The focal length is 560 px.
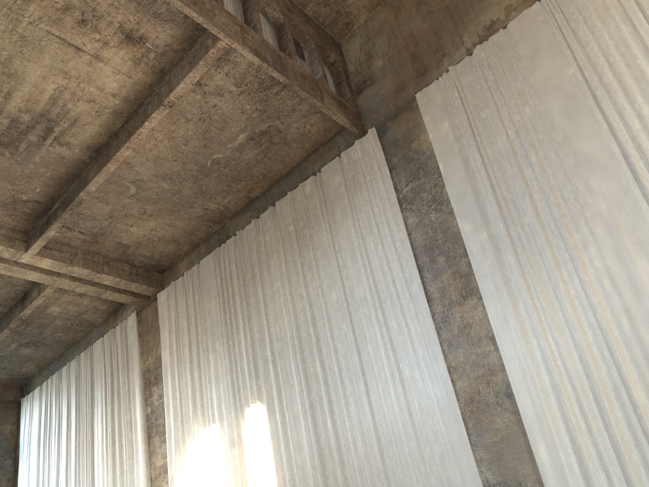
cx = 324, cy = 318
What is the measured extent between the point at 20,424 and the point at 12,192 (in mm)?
11036

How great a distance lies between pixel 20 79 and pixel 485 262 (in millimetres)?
8340

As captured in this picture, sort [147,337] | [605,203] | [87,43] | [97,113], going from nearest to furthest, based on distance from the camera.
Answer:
[605,203], [87,43], [97,113], [147,337]

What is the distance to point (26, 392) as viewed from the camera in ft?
66.8

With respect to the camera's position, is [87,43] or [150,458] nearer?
[87,43]

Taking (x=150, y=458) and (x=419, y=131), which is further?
(x=150, y=458)

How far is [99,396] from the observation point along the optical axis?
16.3m

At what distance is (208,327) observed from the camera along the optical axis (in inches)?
525

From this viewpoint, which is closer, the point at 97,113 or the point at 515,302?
the point at 515,302

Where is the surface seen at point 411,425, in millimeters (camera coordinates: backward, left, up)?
(-9010, -1400, -1729)

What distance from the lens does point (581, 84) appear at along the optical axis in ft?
27.2

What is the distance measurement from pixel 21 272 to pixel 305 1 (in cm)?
901

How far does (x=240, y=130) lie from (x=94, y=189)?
321 centimetres

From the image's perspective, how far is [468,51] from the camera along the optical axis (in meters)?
10.1

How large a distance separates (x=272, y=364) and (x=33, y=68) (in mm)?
6756

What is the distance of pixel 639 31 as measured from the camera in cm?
787

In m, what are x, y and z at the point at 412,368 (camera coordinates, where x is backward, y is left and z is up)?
(-9.29, -1.46, -0.83)

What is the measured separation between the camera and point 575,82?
27.5 feet

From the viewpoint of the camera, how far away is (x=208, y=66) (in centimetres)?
925

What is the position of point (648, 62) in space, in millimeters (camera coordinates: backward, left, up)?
(-7764, -4510, 3572)

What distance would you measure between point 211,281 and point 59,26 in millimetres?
6299

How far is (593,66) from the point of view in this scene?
8246 millimetres

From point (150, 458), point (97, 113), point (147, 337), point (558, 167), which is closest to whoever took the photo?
point (558, 167)
